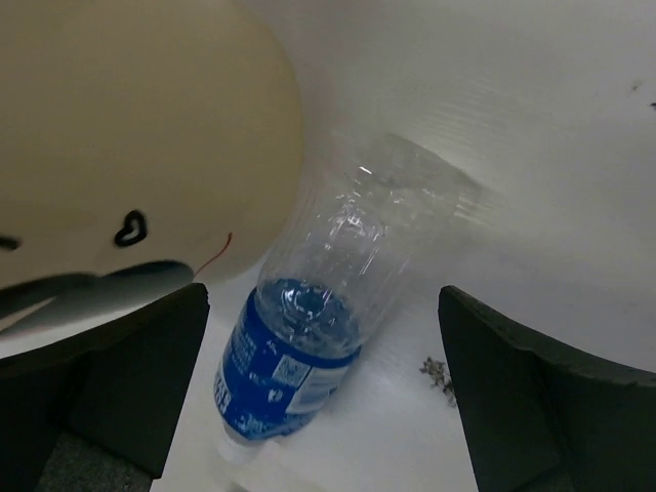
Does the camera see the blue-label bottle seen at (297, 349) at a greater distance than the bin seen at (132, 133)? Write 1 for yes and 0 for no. 1
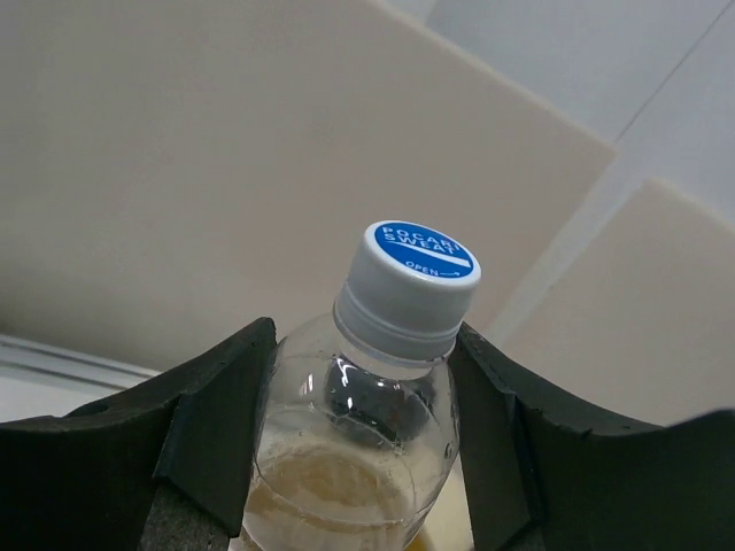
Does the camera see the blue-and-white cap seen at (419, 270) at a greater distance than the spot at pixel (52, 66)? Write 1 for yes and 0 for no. 0
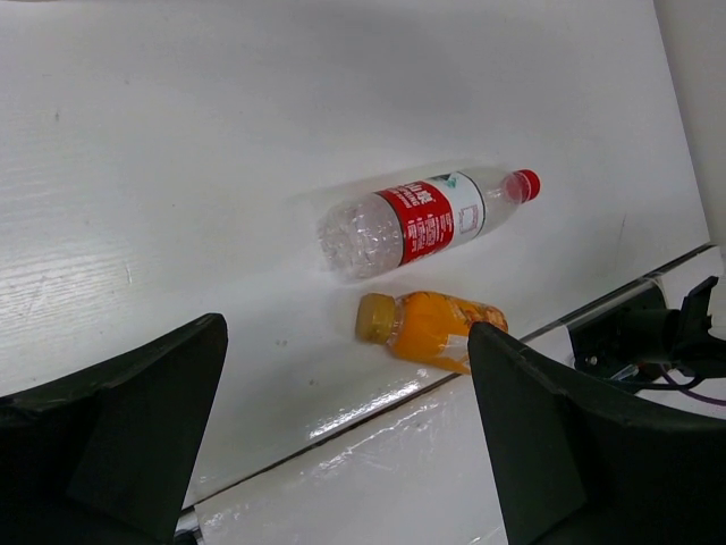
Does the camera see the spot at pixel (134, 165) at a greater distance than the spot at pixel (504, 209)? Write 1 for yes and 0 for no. 0
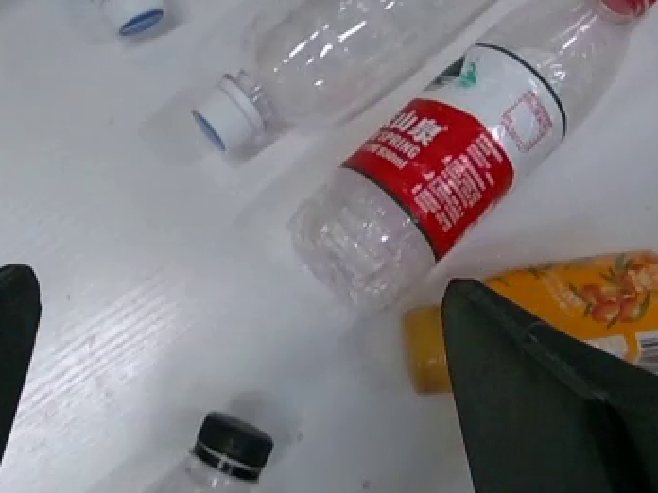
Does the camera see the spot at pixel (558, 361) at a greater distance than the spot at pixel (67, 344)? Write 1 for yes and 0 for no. 0
